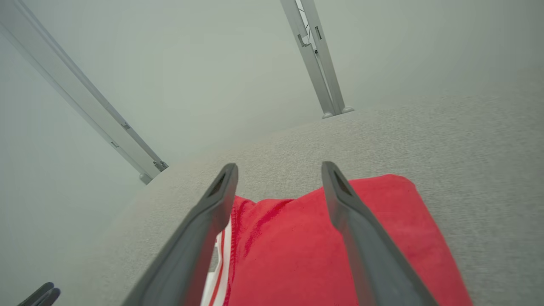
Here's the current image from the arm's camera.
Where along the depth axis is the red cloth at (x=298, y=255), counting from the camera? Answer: Roughly 17.9 centimeters from the viewpoint.
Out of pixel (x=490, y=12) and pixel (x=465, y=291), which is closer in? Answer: Pixel (x=465, y=291) sits closer.
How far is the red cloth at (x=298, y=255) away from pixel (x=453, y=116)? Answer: Around 26.7 centimeters.
